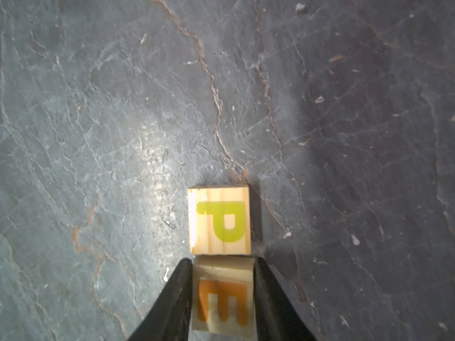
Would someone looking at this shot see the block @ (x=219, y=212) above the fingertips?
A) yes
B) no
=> A) yes
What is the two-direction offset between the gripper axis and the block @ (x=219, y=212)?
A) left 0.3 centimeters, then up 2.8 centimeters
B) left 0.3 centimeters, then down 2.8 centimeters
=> A) left 0.3 centimeters, then up 2.8 centimeters
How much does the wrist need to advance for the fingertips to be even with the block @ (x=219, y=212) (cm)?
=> 1.0 centimeters.
